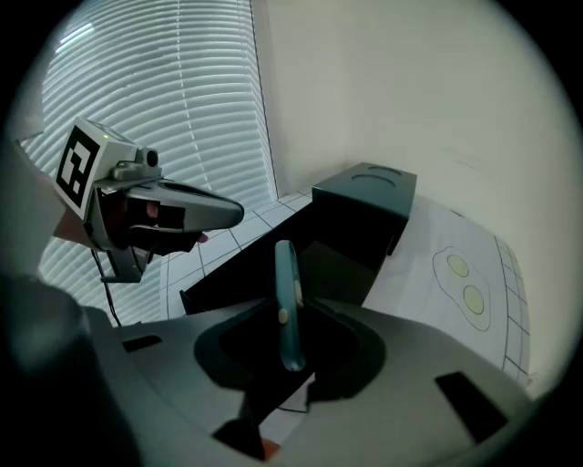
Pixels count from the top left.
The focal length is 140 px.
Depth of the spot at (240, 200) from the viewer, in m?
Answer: 0.336 m
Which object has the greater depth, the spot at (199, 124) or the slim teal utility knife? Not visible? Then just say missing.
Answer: The spot at (199, 124)
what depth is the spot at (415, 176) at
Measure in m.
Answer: 0.244 m
